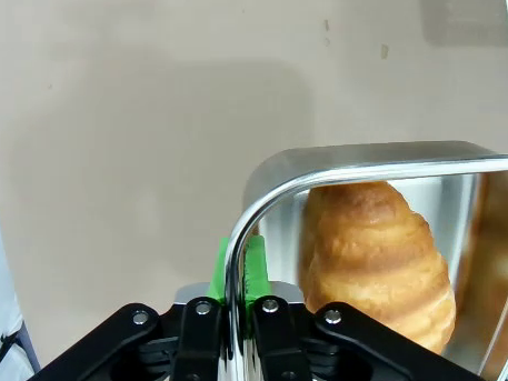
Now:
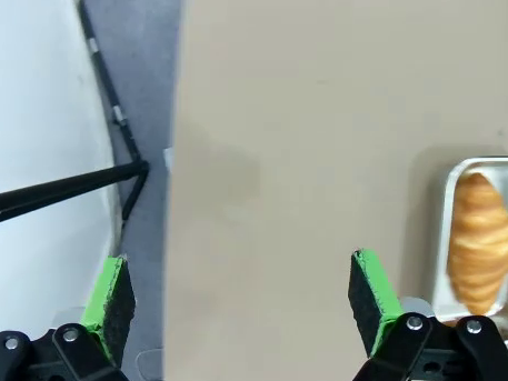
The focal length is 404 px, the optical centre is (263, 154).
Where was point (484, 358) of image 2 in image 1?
on the gripper
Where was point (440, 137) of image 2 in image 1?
[245, 34]
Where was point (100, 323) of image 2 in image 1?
on the gripper
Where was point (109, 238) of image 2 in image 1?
hidden
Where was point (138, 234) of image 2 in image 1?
hidden
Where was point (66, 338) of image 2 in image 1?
on the gripper
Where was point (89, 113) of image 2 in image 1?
hidden
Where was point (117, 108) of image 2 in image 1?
hidden
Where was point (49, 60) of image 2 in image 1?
out of view
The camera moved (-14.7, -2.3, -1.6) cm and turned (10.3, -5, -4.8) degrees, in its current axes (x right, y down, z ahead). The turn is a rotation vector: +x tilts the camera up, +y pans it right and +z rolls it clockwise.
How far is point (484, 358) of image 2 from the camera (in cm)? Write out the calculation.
In image 1: it moves with the camera, so can't triangulate
Estimated depth ≈ 8.0 cm
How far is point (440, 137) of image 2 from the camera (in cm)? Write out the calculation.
In image 1: (245, 34)
Lens distortion: too large to triangulate
Estimated depth ≈ 35.5 cm
